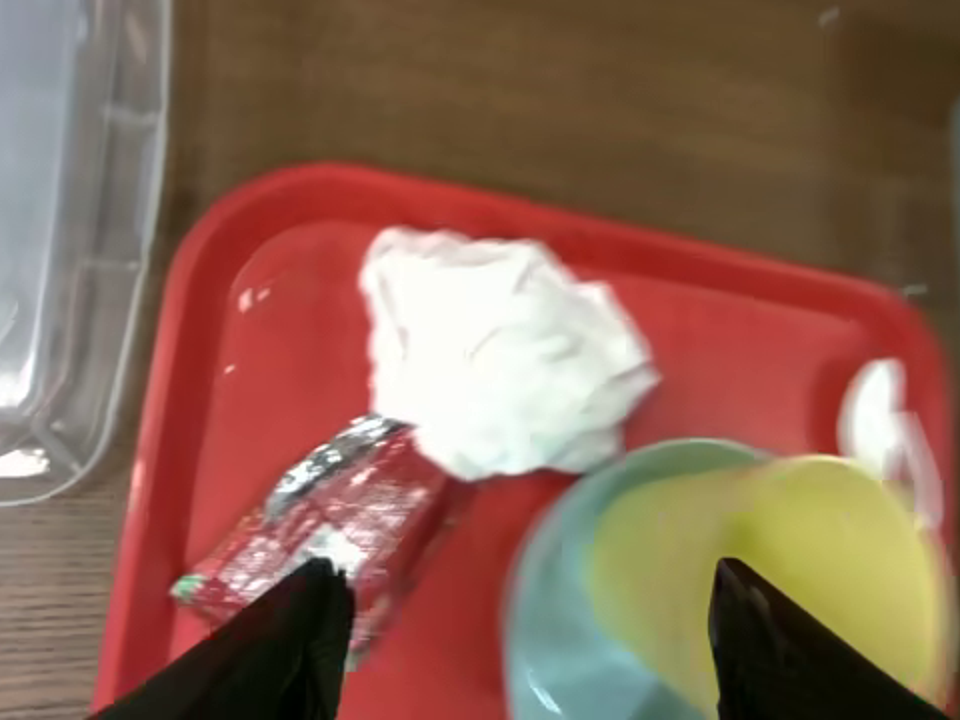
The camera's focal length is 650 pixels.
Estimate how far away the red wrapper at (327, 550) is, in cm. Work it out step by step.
Physical size: about 5.2 cm
Edge pixels: (270, 492), (387, 610)
Size in pixels = sqrt((387 - 270)^2 + (610 - 492)^2) = 166 px
Distance from the camera = focal length * physical size / size in pixels = 650 * 5.2 / 166 = 20.4 cm
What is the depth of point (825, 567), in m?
0.179
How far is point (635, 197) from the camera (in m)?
0.259
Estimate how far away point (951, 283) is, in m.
0.310
